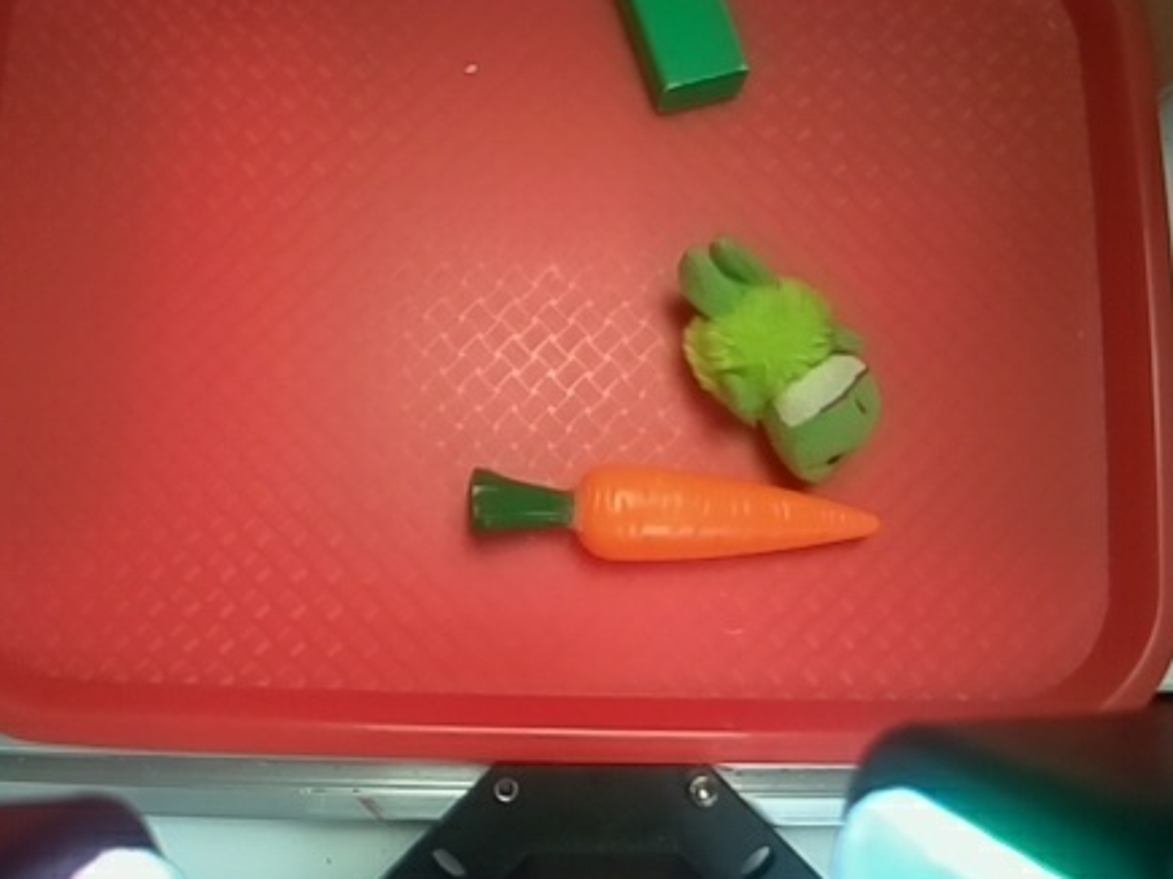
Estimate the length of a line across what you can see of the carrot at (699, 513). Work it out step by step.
Actual size: about 12.3 cm
Opposite edges: (470, 513), (866, 513)
Size in the image = 866 - 470 = 396 px
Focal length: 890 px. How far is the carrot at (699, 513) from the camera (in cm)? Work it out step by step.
Depth = focal length * actual size / size in the image = 890 * 12.3 / 396 = 27.6 cm
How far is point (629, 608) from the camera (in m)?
0.282
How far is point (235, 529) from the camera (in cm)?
28.2
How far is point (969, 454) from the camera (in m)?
0.287
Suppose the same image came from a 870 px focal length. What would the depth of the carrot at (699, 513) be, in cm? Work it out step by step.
Depth = focal length * actual size / size in the image = 870 * 12.3 / 396 = 27.0 cm
